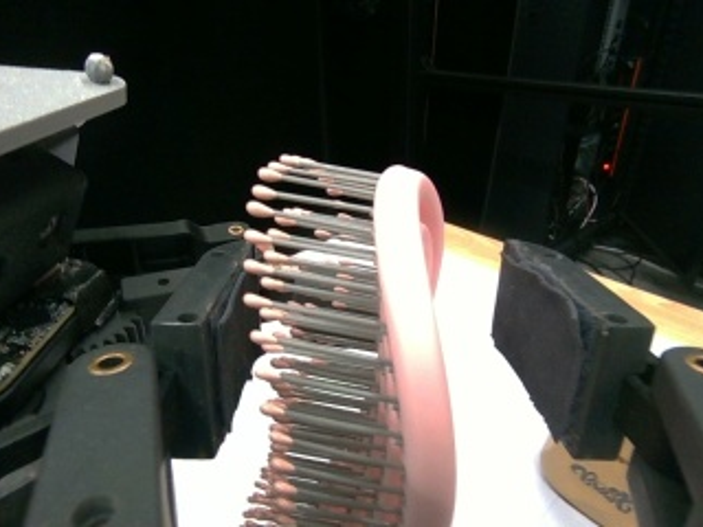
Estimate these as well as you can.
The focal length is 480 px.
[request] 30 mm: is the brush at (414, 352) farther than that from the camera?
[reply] Yep
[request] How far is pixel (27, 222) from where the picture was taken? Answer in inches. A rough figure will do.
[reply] Maybe 5 in.
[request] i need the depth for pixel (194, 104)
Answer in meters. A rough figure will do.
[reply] 1.14 m.
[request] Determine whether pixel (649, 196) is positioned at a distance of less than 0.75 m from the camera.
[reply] Nope
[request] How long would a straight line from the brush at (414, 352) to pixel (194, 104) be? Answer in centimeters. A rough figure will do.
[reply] It comes to 120 cm.
